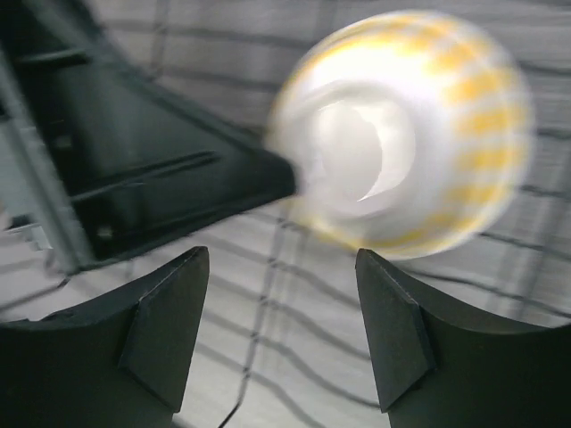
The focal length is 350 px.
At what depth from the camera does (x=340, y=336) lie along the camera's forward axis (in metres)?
0.23

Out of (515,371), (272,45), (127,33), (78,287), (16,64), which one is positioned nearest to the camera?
(515,371)

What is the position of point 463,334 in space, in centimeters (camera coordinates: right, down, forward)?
(3.0, 2.1, 6.0)

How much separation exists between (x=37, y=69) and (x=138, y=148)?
33 millimetres

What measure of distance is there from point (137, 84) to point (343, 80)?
0.12m

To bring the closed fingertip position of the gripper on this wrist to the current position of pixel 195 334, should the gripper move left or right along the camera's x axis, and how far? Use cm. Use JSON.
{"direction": "left", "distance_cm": 3.1}

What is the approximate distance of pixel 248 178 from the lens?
0.425 ft

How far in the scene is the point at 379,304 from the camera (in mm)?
112

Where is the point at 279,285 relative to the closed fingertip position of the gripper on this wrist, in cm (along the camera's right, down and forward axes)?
(-0.2, 3.3, 9.5)

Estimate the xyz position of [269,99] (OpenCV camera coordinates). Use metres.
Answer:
(-0.011, -0.076, 0.231)

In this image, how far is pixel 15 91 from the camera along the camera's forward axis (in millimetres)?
89

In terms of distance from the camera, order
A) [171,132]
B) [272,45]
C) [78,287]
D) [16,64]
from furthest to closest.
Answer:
[78,287]
[272,45]
[171,132]
[16,64]

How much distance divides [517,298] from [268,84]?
0.19 meters

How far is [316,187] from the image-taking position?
0.695 ft

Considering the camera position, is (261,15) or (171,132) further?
(261,15)

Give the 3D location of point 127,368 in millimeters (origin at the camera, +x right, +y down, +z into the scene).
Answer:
(-34, 33, 74)

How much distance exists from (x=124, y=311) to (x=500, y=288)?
0.625 ft

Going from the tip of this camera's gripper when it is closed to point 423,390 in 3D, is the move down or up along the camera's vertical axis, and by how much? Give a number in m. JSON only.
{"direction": "down", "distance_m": 0.021}

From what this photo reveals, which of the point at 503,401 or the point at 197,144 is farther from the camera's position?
the point at 197,144

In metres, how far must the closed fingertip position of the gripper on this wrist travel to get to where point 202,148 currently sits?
0.06

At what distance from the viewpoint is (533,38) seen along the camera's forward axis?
0.560ft

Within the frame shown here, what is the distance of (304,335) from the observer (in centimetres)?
24.2

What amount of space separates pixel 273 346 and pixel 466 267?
141 millimetres

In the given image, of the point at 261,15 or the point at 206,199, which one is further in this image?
the point at 261,15

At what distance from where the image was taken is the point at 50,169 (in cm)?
9.6

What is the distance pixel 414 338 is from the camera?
8.2 centimetres

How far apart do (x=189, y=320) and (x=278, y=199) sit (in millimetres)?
55
